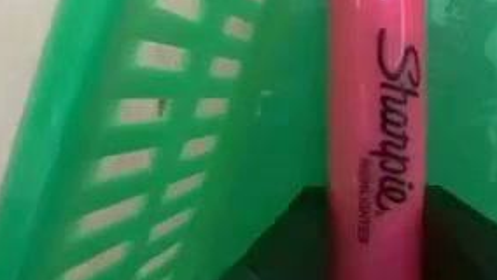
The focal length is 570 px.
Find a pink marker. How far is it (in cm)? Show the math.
Location: (373, 105)
Endpoints: (328, 104), (425, 104)
Apparent size = 425 - 328 = 97 px
Actual size ≈ 1.5 cm
Depth = focal length × actual size / apparent size = 570 × 1.5 / 97 = 8.8 cm
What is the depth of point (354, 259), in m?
0.09
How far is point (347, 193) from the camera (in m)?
0.09
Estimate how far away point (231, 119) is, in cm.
11.2
